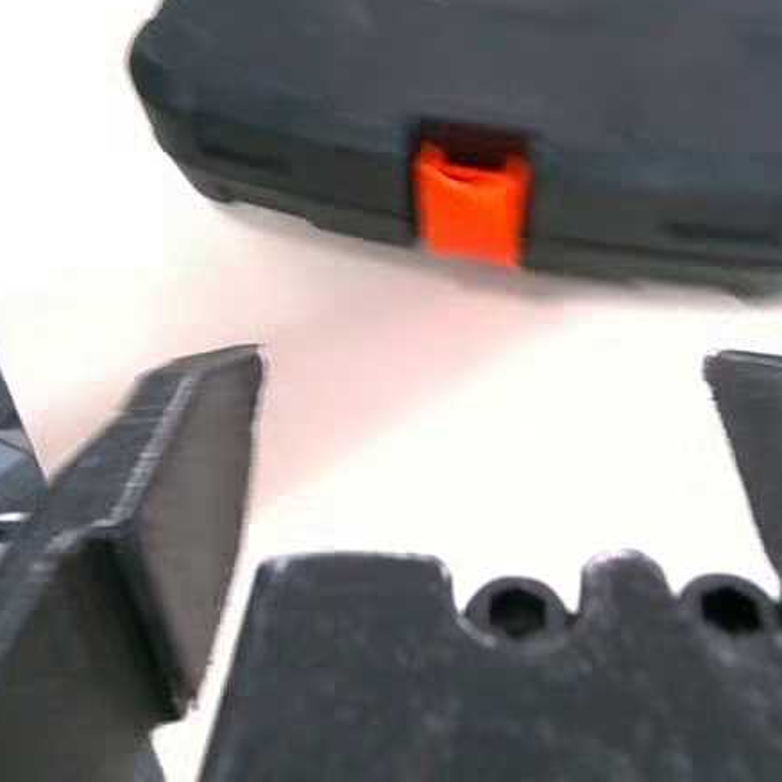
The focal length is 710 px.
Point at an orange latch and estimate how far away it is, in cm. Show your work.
Pixel: (471, 208)
Endpoints: (417, 197), (525, 212)
Apparent span = √((525 − 417)² + (212 − 197)²) = 109 px
Real span ≈ 3.2 cm
Depth = focal length × real span ÷ apparent span = 710 × 3.2 ÷ 109 = 20.8 cm
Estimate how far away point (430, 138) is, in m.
0.204
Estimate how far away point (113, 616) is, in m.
0.064
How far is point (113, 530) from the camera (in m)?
0.061
